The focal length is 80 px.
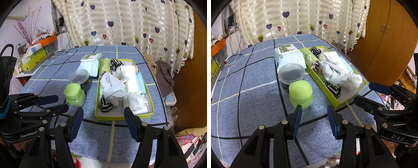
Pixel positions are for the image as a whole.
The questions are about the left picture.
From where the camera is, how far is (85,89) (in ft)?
0.860

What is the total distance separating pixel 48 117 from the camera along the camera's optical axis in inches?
3.69

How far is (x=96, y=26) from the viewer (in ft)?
1.811

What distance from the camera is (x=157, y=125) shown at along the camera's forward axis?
166mm

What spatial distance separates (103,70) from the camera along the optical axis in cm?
26.7

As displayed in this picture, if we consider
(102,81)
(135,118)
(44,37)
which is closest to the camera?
(135,118)

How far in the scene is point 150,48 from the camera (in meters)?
0.640

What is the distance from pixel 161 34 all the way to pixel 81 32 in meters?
0.804

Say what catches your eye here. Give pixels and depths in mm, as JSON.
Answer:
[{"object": "lime-green box", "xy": [97, 90], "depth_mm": 235}, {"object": "rolled green towel", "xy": [105, 66], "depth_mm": 279}, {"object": "light blue cloth", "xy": [141, 81], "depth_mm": 239}, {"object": "folded white cloth", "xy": [130, 77], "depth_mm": 239}]

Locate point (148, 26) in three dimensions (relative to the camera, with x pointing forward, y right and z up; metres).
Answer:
(0.469, 0.408, 0.557)

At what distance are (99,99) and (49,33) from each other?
0.988 m

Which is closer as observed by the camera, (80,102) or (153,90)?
(80,102)

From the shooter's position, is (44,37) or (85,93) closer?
(85,93)

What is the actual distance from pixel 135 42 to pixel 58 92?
76.0 centimetres

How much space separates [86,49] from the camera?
1.966 feet

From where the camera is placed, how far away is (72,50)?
2.102 ft

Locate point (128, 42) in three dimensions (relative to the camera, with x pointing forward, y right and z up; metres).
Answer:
(0.637, 0.237, 0.434)

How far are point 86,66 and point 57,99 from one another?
17.2 cm
